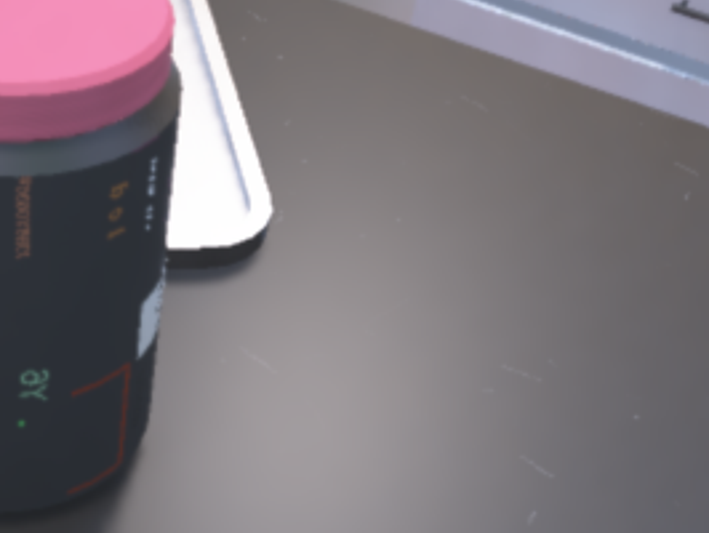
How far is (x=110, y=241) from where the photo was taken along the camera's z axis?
298 millimetres

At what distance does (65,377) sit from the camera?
31.5 centimetres

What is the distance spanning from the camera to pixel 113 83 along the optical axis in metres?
0.276

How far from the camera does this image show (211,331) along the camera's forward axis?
0.418m

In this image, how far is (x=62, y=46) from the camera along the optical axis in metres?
0.279

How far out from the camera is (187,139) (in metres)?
0.500

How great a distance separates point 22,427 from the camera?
1.048 feet

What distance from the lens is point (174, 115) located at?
302mm
